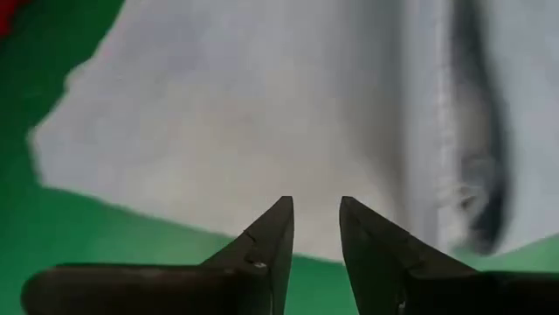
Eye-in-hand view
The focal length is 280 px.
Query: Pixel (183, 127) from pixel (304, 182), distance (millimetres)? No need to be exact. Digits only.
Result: 97
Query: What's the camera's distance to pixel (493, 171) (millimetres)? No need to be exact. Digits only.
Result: 183
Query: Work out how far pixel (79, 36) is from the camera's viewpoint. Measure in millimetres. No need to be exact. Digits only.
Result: 226
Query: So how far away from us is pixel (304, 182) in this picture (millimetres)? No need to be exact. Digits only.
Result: 202
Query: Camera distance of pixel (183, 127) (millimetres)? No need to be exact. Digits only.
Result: 209
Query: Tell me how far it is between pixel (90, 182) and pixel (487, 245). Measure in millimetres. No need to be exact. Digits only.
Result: 270
